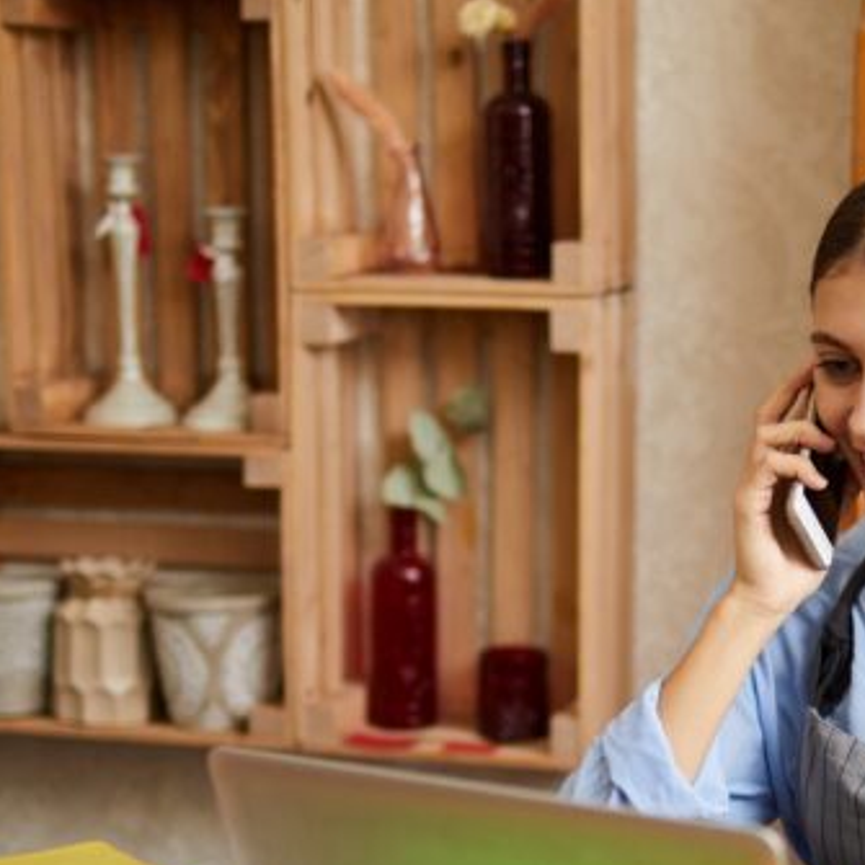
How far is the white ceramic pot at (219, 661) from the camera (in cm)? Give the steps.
Edge pixels: (211, 571), (211, 732)
Physical size ≈ 23.2 cm
Apparent size = 732 − 571 = 161 px
Focal length ≈ 2410 px
Distance from the camera = focal length × physical size / apparent size = 2410 × 23.2 / 161 = 347.3 cm
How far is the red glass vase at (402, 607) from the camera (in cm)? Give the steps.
Edge pixels: (402, 508), (402, 733)
Physical size ≈ 32.5 cm
Apparent size = 733 − 508 = 225 px
Distance from the camera = focal length × physical size / apparent size = 2410 × 32.5 / 225 = 348.1 cm
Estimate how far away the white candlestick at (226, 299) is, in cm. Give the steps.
Edge pixels: (233, 206), (215, 433)
Physical size ≈ 32.8 cm
Apparent size = √((233 − 215)² + (433 − 206)²) = 228 px
Distance from the camera = focal length × physical size / apparent size = 2410 × 32.8 / 228 = 346.7 cm
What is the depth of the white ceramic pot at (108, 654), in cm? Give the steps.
Edge pixels: (101, 596), (101, 728)
Physical size ≈ 19.3 cm
Apparent size = 728 − 596 = 132 px
Distance from the camera = focal length × physical size / apparent size = 2410 × 19.3 / 132 = 352.4 cm
